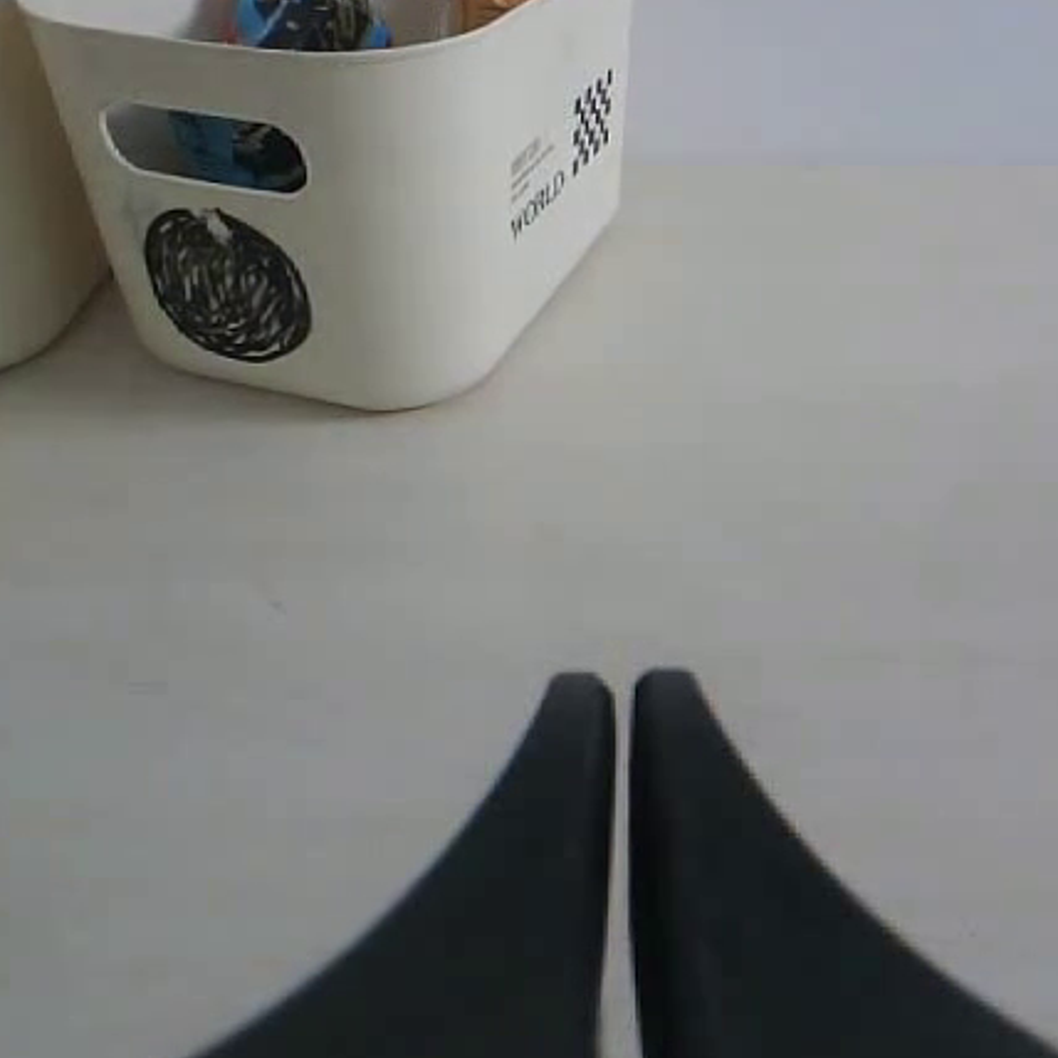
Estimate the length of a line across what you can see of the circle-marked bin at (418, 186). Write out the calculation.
Real size ≈ 23.3 cm
Edges: (72, 149), (621, 149)
Apparent size = 621 - 72 = 549 px
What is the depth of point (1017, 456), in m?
0.448
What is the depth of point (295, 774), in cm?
33.0
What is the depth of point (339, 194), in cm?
40.3
